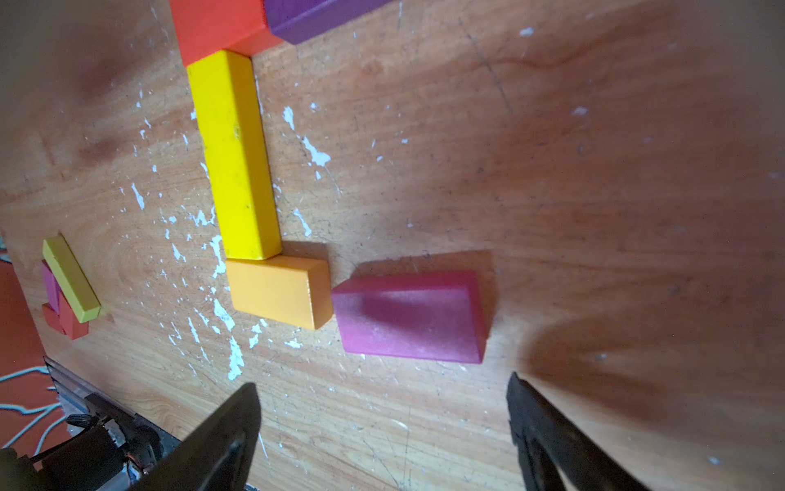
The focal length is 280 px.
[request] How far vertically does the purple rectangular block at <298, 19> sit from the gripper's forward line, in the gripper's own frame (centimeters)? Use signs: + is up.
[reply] 11.0
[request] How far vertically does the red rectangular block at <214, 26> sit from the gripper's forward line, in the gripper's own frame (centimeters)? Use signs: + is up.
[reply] 11.2
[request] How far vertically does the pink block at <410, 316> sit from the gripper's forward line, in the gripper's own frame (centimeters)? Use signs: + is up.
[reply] 1.7
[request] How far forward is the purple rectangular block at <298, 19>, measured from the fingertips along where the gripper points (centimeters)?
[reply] 6.1
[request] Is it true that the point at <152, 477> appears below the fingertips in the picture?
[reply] yes
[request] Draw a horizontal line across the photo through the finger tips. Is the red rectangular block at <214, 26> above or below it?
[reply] above
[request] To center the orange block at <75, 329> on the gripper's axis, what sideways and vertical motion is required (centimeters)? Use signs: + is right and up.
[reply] -37.1, -14.8
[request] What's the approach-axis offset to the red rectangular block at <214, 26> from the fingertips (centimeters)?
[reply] 8.2
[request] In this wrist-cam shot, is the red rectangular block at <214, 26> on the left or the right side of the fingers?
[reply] left
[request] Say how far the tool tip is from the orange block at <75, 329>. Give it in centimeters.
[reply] 43.9
